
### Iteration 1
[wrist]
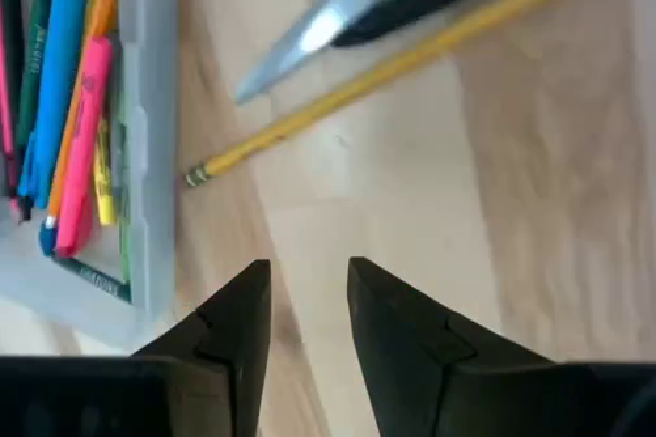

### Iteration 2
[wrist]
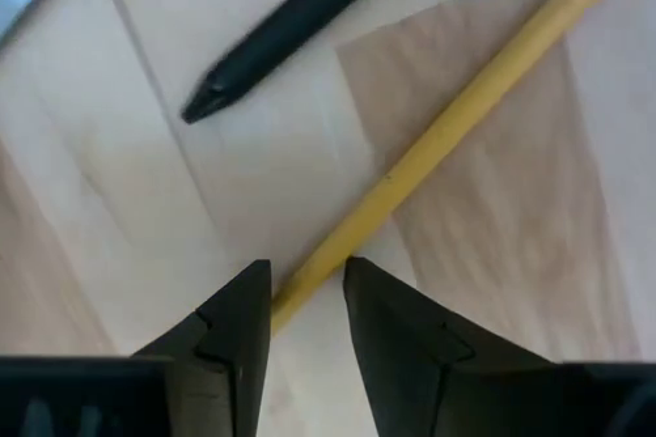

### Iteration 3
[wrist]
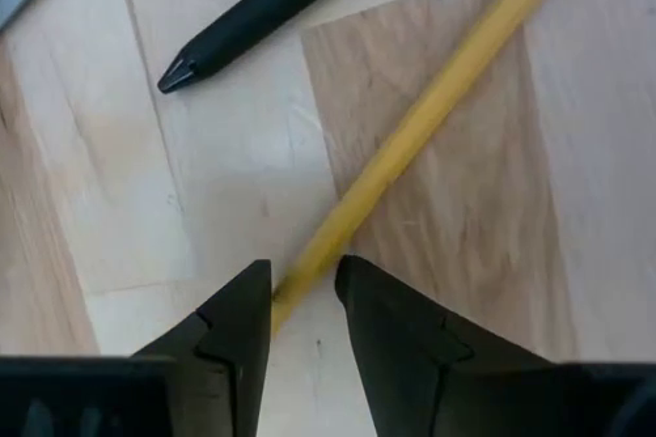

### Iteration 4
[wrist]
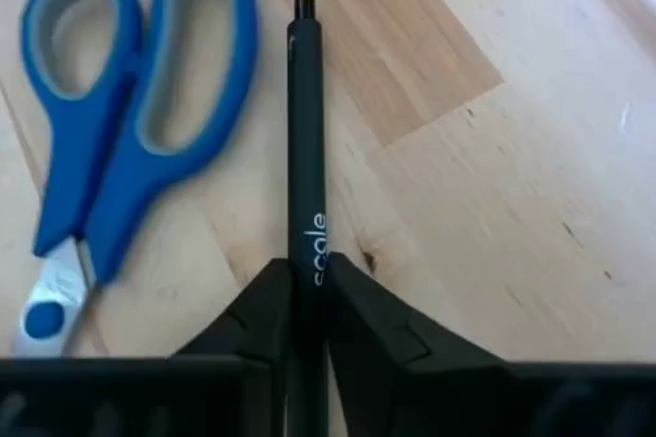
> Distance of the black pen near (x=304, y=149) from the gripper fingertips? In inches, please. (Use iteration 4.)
1.4
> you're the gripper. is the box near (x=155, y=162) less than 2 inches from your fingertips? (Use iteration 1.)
no
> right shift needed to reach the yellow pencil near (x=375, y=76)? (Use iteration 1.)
yes
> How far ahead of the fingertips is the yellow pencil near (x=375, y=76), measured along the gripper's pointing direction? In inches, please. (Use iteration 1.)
2.4
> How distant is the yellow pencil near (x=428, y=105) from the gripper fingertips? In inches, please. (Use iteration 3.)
2.0
